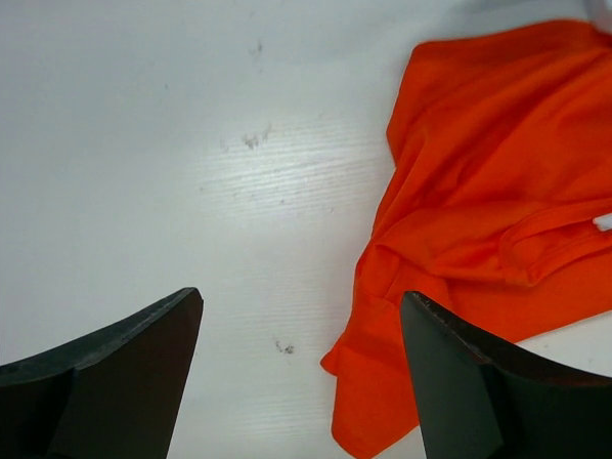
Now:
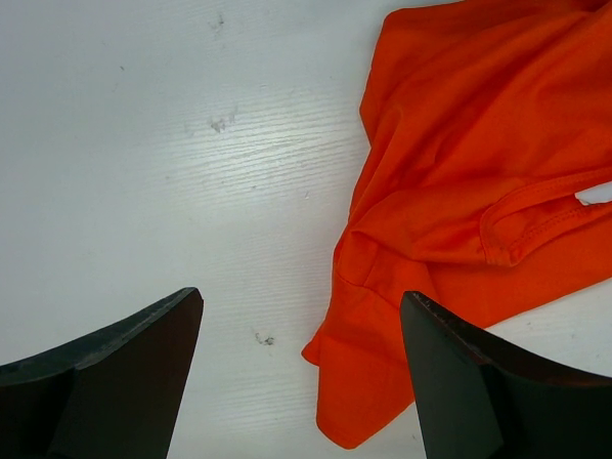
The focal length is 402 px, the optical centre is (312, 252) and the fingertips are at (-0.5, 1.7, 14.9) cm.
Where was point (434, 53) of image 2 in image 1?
[459, 82]
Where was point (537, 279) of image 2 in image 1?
[556, 301]
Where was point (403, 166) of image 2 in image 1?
[426, 187]
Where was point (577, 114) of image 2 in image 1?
[597, 143]
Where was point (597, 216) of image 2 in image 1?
out of view
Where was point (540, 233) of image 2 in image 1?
[559, 255]
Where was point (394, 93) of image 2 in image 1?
[420, 118]
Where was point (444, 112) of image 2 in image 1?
[467, 137]
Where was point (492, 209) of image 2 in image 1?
[512, 230]
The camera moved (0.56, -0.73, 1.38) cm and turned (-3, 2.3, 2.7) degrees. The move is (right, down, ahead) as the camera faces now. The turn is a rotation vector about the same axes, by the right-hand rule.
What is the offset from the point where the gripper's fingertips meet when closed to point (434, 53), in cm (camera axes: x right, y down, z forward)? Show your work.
Match in image 1: (459, 82)
Lens distortion: small
Corrected for the turn = (459, 82) rotated by (3, -2.3, -2.7) degrees = (436, 53)
Parallax in x = 436 − 434 = 2 px, too small to triangulate
Depth ≈ 31.0 cm
Right of the camera ≈ 9.5 cm
Down from the camera ≈ -15.5 cm
From the fingertips = (right, down, depth) − fingertips = (9.5, -15.5, 31.0) − (-0.5, 1.7, 14.9) = (10.0, -17.2, 16.1) cm
Between the fingers? no
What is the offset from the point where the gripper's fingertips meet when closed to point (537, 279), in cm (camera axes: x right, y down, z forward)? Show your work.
Match in image 1: (556, 301)
Lens distortion: small
Corrected for the turn = (556, 301) rotated by (3, -2.3, -2.7) degrees = (535, 268)
Parallax in y = 268 − 279 = -11 px
Pixels from centre = 268 − 252 = 16 px
Depth = (focal length × move down − pixels from centre × move ahead) / parallax = (402 × (-0.73) − 16 × 1.38) / (-11) = (-293.46 − 22.08) / (-11) = -315.54 / (-11) = 28.7 cm
Right of the camera ≈ 16.3 cm
Down from the camera ≈ 1.9 cm
From the fingertips = (right, down, depth) − fingertips = (16.3, 1.9, 28.7) − (-0.5, 1.7, 14.9) = (16.8, 0.2, 13.8) cm
Between the fingers? no
